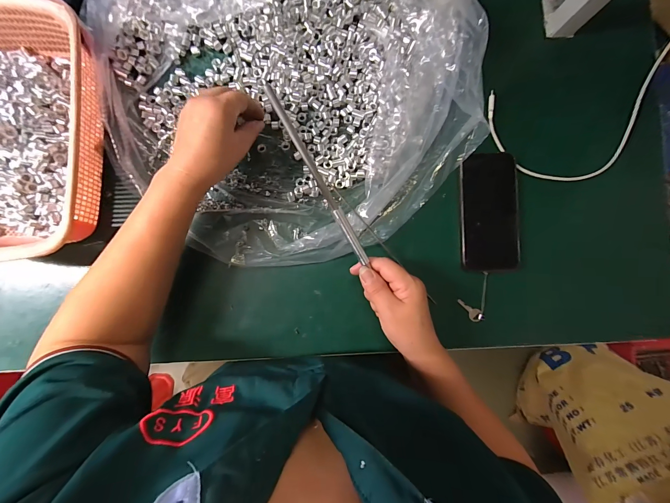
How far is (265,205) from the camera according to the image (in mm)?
382

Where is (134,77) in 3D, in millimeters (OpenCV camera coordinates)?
(-267, -232, 385)

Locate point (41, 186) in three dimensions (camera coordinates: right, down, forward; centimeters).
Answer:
(-35.7, -7.9, 35.3)

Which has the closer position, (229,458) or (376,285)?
(229,458)

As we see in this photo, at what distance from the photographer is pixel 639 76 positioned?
1.261ft

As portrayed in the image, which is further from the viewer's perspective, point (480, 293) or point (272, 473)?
point (480, 293)

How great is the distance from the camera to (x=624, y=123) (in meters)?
0.392

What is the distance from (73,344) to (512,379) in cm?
129.8

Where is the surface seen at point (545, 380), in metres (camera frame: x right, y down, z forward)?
(0.679, 0.418, 0.935)

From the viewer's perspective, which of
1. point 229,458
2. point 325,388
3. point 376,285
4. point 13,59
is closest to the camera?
point 229,458

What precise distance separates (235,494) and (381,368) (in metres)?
0.194

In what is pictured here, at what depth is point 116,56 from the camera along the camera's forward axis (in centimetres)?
38.1

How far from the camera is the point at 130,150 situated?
0.370 metres

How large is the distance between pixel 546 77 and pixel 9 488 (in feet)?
2.100

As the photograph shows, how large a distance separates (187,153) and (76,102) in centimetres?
13.8

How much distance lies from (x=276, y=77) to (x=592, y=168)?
44.1 centimetres

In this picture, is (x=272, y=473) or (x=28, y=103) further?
(x=28, y=103)

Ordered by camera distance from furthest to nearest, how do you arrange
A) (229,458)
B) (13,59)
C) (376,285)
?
(13,59), (376,285), (229,458)

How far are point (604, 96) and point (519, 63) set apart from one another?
0.376ft

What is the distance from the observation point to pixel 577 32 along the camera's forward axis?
0.396 metres

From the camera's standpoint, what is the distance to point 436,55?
1.189 feet

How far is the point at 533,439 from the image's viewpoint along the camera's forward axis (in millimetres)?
1066

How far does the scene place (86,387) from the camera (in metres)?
0.225
